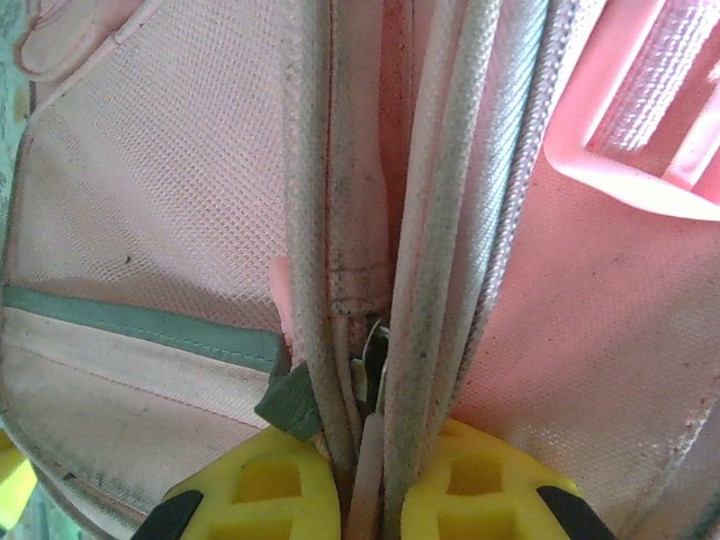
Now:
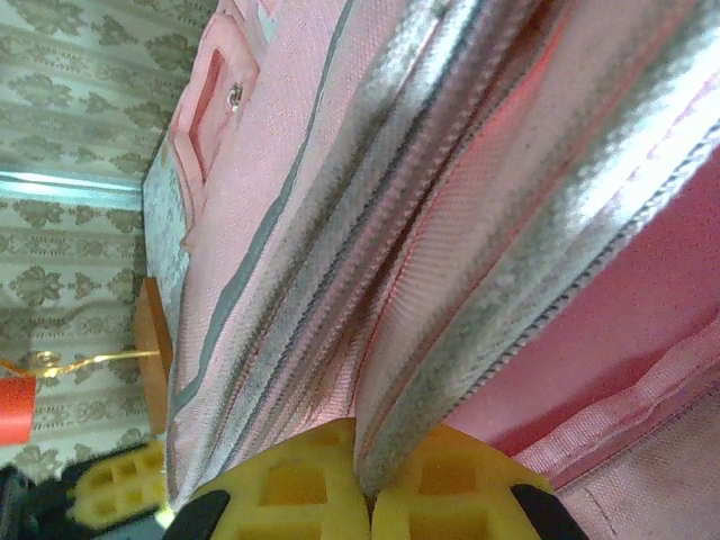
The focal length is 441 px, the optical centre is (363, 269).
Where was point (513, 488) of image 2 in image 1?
on the gripper
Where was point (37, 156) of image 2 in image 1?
out of view
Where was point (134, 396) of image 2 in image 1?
out of view
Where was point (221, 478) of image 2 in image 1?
on the gripper
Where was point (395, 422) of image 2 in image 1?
moved
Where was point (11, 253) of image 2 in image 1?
out of view
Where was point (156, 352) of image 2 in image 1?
out of view
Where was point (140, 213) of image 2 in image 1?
out of view
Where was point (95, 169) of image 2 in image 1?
out of view
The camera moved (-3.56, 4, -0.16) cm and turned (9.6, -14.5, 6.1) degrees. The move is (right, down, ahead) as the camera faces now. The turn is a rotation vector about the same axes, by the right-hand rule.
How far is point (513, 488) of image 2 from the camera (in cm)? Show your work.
In image 1: it moves with the camera, so can't triangulate
Estimated depth: about 6.2 cm
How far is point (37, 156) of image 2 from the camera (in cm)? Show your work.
In image 1: out of view, so can't triangulate
Estimated depth: about 71.8 cm
